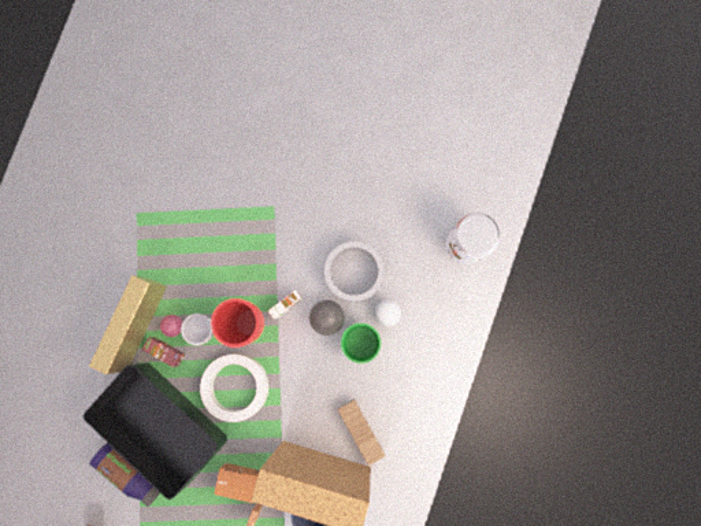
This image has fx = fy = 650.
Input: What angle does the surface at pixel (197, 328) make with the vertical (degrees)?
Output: 89°
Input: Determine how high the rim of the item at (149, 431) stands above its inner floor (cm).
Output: 6.9 cm
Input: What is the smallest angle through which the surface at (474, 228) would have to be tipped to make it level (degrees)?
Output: 0°
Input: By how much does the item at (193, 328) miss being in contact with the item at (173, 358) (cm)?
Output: 2.2 cm
